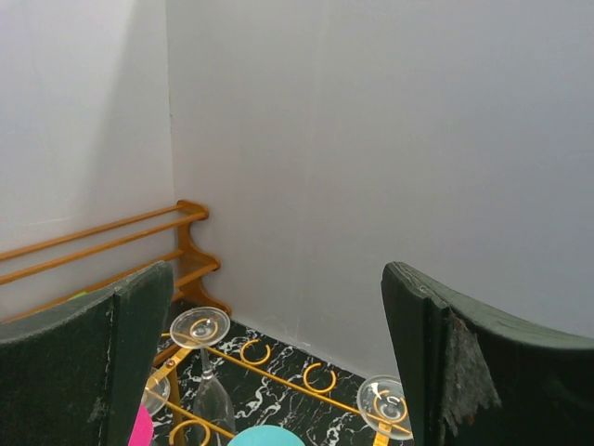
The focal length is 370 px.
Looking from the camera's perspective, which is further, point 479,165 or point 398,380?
point 479,165

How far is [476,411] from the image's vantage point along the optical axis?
78 mm

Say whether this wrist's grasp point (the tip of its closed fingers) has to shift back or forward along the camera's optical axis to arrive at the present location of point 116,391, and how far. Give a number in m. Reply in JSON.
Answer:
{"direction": "back", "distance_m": 0.050}

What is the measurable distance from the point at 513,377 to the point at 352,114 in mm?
698

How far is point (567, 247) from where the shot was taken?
61.0 cm

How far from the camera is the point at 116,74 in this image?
29.84 inches

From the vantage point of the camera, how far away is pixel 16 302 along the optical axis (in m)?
0.696

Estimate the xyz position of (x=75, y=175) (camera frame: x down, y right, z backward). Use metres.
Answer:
(-0.104, -0.453, -0.737)

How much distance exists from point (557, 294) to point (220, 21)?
2.777 ft

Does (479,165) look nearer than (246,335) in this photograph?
Yes

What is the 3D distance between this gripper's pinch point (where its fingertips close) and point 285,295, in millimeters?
786

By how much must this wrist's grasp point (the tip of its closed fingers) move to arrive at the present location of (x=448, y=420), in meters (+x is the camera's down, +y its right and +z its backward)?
(0.032, 0.046, 0.059)

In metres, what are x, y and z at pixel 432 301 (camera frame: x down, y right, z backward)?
(0.021, 0.037, -0.100)

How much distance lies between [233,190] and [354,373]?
52.4 centimetres

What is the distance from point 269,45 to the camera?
2.442 ft

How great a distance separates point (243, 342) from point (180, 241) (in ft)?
1.085

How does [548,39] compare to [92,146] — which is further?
[92,146]

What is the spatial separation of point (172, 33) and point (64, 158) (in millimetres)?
374

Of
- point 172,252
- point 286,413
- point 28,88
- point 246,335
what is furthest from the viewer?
point 172,252

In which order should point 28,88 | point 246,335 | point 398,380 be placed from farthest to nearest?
point 246,335
point 28,88
point 398,380

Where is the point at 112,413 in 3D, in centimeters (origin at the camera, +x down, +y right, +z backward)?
(5.0, -5.0, -9.7)

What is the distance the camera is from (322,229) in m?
0.820

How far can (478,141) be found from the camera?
2.058 feet

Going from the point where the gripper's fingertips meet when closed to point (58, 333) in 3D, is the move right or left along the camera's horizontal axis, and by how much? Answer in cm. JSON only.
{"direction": "left", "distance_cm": 4.2}

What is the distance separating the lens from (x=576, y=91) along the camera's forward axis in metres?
0.548

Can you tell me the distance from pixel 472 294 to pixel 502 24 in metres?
0.470

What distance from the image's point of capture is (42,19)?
0.621 meters
